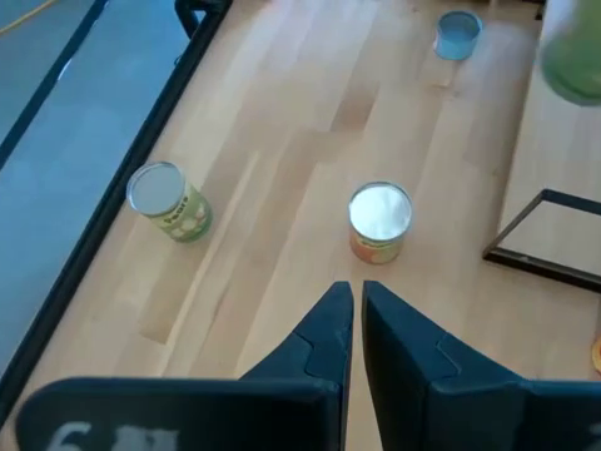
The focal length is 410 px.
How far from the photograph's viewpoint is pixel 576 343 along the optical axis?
0.438m

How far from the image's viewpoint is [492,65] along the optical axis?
1.905ft

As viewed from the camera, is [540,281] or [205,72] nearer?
[540,281]

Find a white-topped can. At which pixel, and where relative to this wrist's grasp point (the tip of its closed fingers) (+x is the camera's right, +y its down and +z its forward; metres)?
(381, 224), offset (0.070, -0.021, 0.310)

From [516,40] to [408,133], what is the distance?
0.750 feet

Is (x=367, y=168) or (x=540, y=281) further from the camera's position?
(x=367, y=168)

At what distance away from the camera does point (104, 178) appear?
1579 mm

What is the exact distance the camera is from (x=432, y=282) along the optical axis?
0.483 metres

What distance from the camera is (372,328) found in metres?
0.089

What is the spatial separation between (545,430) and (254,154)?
1.842ft

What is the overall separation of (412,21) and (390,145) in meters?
0.226

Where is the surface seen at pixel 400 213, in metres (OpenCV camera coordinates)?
(0.104, -0.012, 0.419)

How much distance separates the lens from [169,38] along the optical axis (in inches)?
70.36

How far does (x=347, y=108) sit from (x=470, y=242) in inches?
10.01

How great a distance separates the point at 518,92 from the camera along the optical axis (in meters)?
0.560

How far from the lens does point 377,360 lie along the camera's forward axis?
0.086 m

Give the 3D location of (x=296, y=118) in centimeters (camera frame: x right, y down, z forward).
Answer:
(-0.6, -15.5, 59.0)
